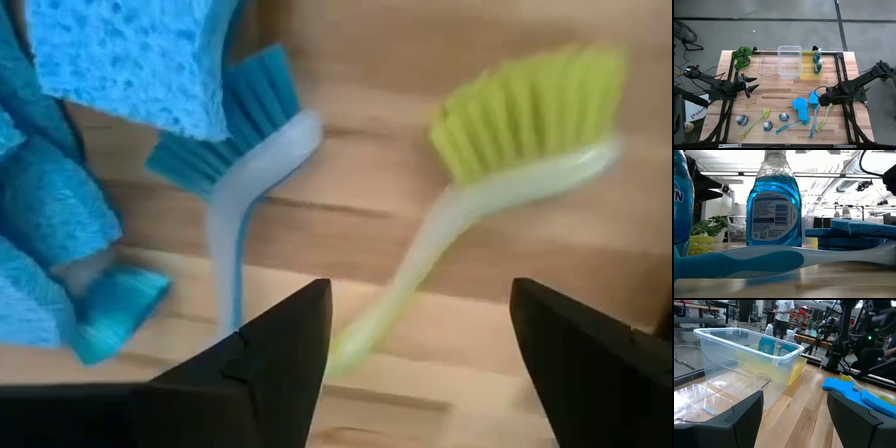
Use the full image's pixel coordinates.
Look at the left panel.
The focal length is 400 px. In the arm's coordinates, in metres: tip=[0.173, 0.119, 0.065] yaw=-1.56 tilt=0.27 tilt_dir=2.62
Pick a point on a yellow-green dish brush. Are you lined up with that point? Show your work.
Yellow-green dish brush: pixel (507, 174)
Going straight down, the gripper lands at: (442, 164)
Gap right in the image ~ 0.024 m
Gap up in the image ~ 0.009 m (measured in the arm's xy plane; from this camera angle, the point appears below the landing spot)
Image right, in the arm's axes = (cos(yaw), sin(yaw)) = (cos(-1.56), sin(-1.56)) = (0.011, -1.000)
Image up, in the arm's axes = (-sin(yaw), cos(yaw)) = (1.000, 0.011)
Move = gap right * image right + gap up * image up = 0.024 * (0.011, -1.000) + 0.009 * (1.000, 0.011) = (0.009, -0.024) m
Target = tip + move = (0.173, 0.119) + (0.009, -0.024) = (0.182, 0.095) m
Length of the move = sqrt(0.009**2 + (-0.024)**2) = 0.026 m
Lined up (within 0.02 m)? 0.026 >= 0.02, so no
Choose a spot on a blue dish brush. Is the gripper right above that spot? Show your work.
Blue dish brush: pixel (239, 188)
Going straight down, the gripper lands at: (442, 164)
Gap right in the image ~ -0.078 m
Gap up in the image ~ -0.001 m
Image right, in the arm's axes = (cos(yaw), sin(yaw)) = (cos(-1.56), sin(-1.56)) = (0.011, -1.000)
Image up, in the arm's axes = (-sin(yaw), cos(yaw)) = (1.000, 0.011)
Move = gap right * image right + gap up * image up = -0.078 * (0.011, -1.000) + (-0.001) * (1.000, 0.011) = (-0.002, 0.078) m
Target = tip + move = (0.173, 0.119) + (-0.002, 0.078) = (0.171, 0.197) m
Length of the move = sqrt((-0.002)**2 + 0.078**2) = 0.078 m
Lined up (within 0.02 m)? 0.078 >= 0.02, so no
